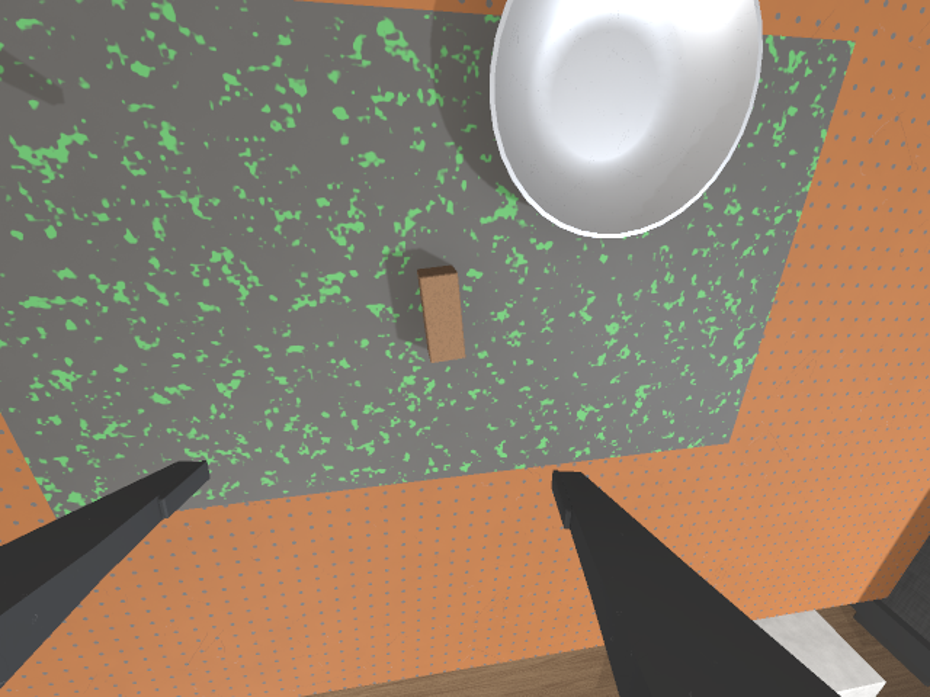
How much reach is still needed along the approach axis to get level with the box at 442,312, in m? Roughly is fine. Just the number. 0.18
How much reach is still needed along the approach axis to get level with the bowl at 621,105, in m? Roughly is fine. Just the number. 0.22
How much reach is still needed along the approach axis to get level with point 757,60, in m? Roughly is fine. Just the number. 0.20
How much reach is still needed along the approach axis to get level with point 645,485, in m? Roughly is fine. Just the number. 0.28
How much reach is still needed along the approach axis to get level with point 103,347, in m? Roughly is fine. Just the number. 0.17
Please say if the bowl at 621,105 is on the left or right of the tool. right
